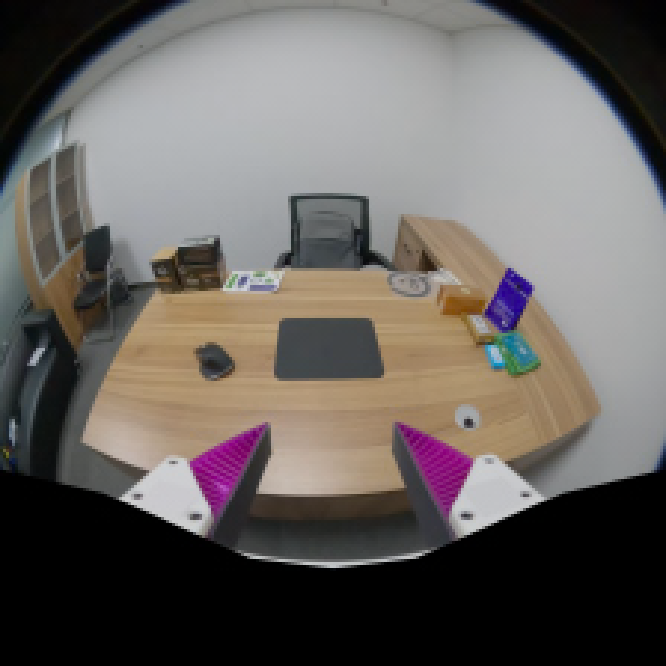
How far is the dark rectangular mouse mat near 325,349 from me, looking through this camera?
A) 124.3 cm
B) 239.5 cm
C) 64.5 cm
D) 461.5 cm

C

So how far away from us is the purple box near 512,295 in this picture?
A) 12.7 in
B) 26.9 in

B

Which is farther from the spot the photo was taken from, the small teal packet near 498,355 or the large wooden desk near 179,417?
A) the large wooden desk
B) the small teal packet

B

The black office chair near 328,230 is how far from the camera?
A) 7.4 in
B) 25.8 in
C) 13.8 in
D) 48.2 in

D

